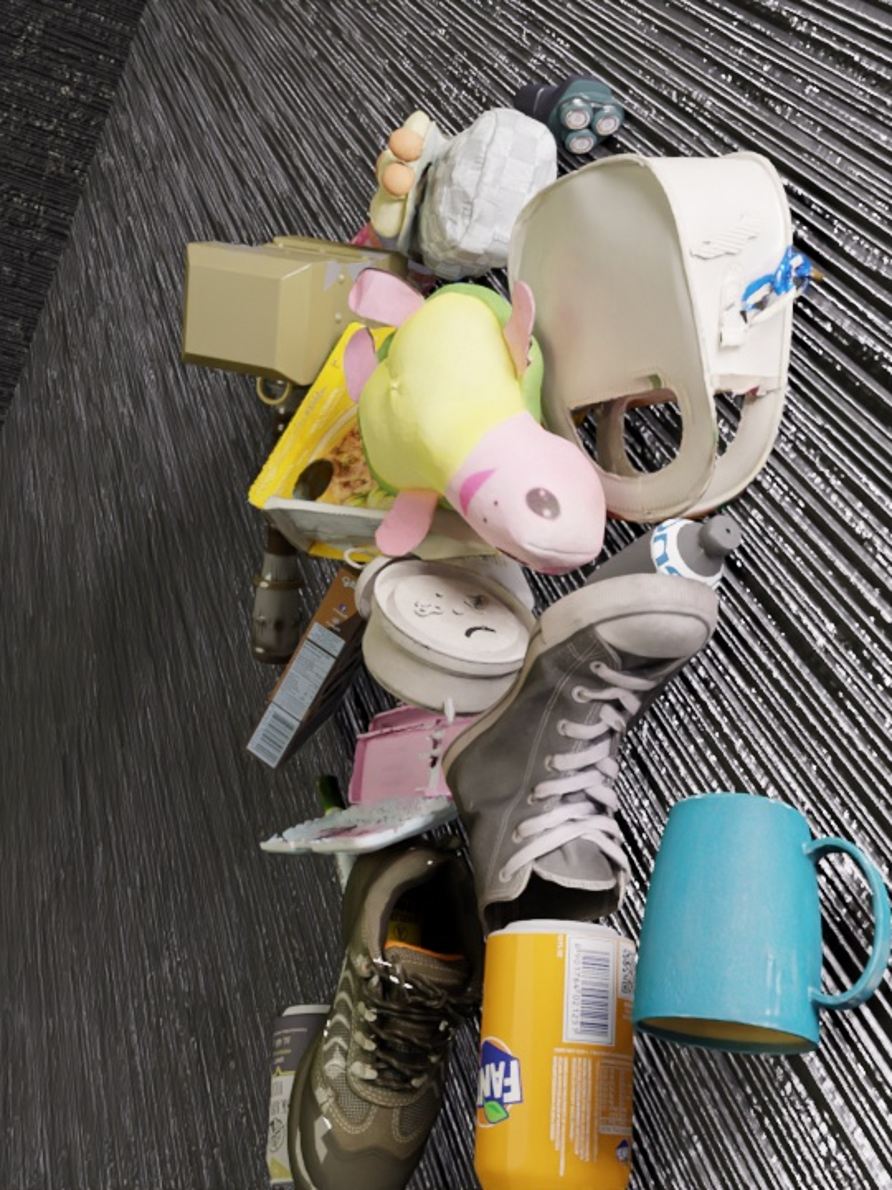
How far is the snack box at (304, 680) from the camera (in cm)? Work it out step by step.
Opposite edges: (356, 577), (257, 759)
Physical size across the line of sight ≈ 15.8 cm
Size in pixels = sqrt((356 - 257)^2 + (759 - 577)^2) = 207 px
Focal length ≈ 1520 px
Distance from the camera = focal length * physical size / size in pixels = 1520 * 15.8 / 207 = 116.0 cm
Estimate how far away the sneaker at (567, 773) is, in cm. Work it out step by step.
Opposite edges: (620, 575), (496, 929)
Physical size across the line of sight ≈ 20.0 cm
Size in pixels = sqrt((620 - 496)^2 + (929 - 575)^2) = 375 px
Distance from the camera = focal length * physical size / size in pixels = 1520 * 20.0 / 375 = 81.1 cm
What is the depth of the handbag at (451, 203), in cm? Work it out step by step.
Opposite edges: (373, 169), (557, 169)
Physical size across the line of sight ≈ 13.1 cm
Size in pixels = 557 - 373 = 184 px
Distance from the camera = focal length * physical size / size in pixels = 1520 * 13.1 / 184 = 108.2 cm
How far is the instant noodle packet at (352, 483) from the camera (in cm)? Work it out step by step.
Opposite edges: (347, 327), (504, 556)
Physical size across the line of sight ≈ 18.5 cm
Size in pixels = sqrt((504 - 347)^2 + (556 - 327)^2) = 278 px
Distance from the camera = focal length * physical size / size in pixels = 1520 * 18.5 / 278 = 101.2 cm
